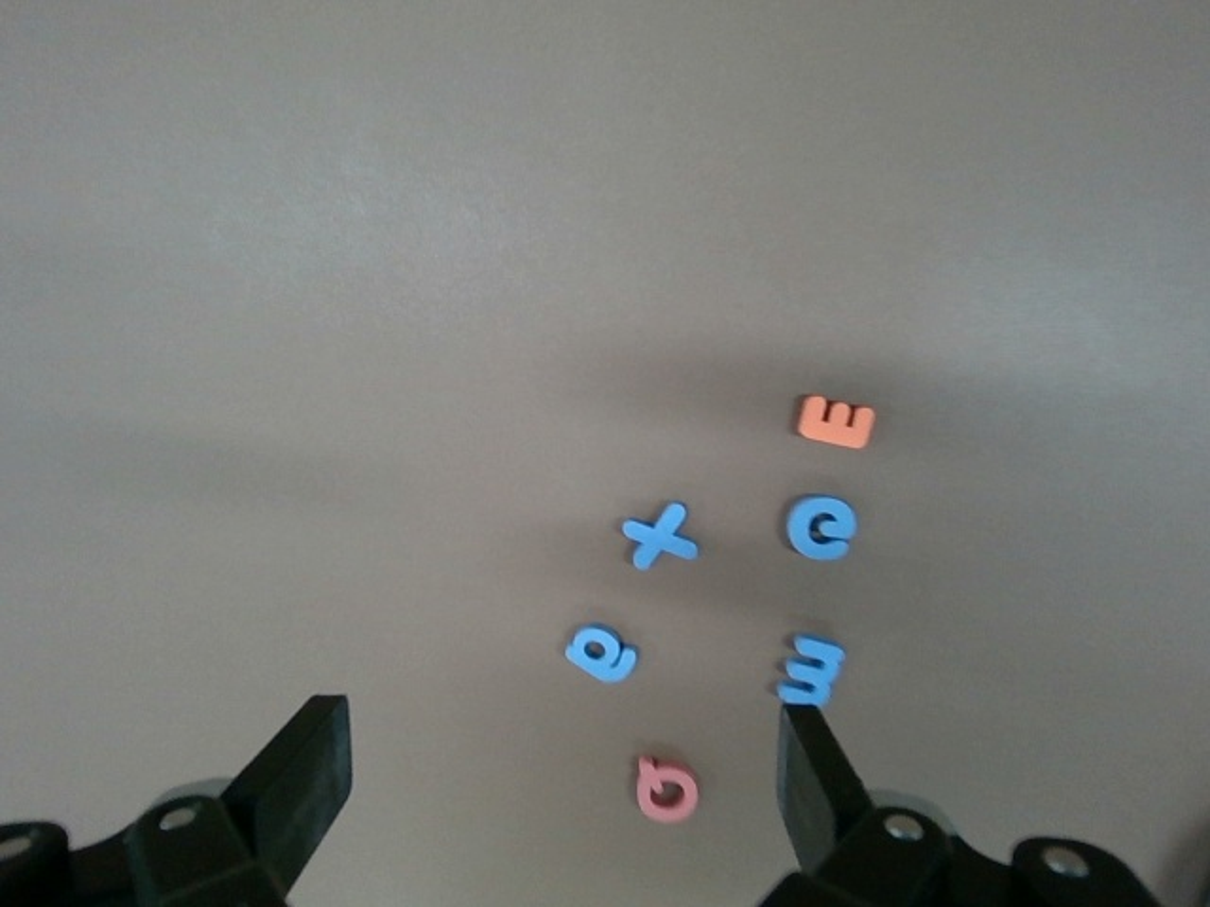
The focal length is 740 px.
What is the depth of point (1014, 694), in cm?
38.2
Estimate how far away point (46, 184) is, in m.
0.34
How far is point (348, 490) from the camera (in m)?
0.36
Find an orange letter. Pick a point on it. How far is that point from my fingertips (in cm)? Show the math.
Where the fingertips would meet: pixel (565, 738), depth ~ 16.4 cm
Orange letter: pixel (834, 424), depth ~ 34.7 cm
Ahead = object depth - fingertip depth = 34.7 - 16.4 = 18.3 cm
Right of the fingertips ~ 11.6 cm
Down from the fingertips ~ -8.0 cm
Straight-line distance = sqrt(ahead**2 + right**2 + down**2) = sqrt(18.3**2 + 11.6**2 + (-8.0)**2) = 23.1 cm
